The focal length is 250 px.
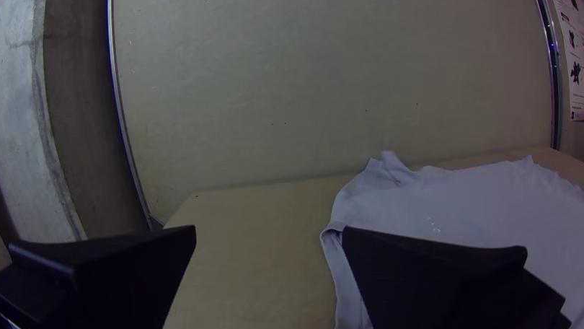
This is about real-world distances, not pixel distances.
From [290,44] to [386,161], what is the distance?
342mm

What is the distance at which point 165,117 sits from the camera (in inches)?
21.58

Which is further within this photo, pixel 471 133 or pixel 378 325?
pixel 471 133

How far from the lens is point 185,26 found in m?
0.48

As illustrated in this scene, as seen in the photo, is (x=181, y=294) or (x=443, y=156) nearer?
(x=181, y=294)

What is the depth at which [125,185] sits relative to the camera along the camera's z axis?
1.900ft

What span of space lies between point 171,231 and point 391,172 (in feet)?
1.63

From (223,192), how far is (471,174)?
22.43 inches

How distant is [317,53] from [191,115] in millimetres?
325

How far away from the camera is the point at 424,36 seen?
19.80 inches

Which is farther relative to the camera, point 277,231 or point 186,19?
point 186,19

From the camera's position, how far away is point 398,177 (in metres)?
0.48

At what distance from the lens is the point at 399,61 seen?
524 millimetres

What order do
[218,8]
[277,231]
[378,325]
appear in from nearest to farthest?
[378,325]
[277,231]
[218,8]

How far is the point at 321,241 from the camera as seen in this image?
325 millimetres

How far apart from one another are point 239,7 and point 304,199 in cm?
44.8

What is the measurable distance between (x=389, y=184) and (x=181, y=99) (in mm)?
498

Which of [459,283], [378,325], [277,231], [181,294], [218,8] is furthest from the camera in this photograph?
[218,8]

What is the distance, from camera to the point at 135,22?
18.41 inches

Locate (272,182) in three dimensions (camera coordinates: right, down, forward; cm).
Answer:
(-4.8, 4.3, 60.5)

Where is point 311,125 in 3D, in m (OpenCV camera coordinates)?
(0.046, -0.088, 0.567)

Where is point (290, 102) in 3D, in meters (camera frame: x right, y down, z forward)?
(-0.001, -0.140, 0.551)

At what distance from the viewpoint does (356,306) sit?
8.32 inches
